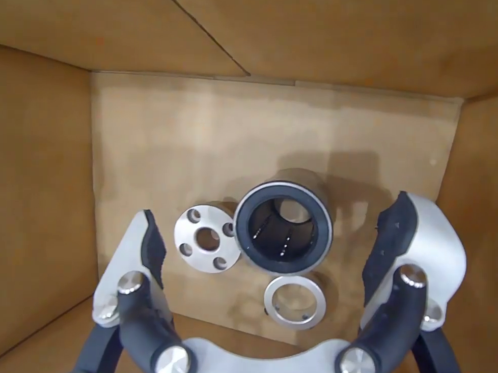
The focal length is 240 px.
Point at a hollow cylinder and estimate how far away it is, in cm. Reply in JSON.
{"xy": [282, 220], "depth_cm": 18.3}
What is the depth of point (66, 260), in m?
0.209
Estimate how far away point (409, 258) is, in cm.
7.6
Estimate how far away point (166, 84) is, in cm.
18.9
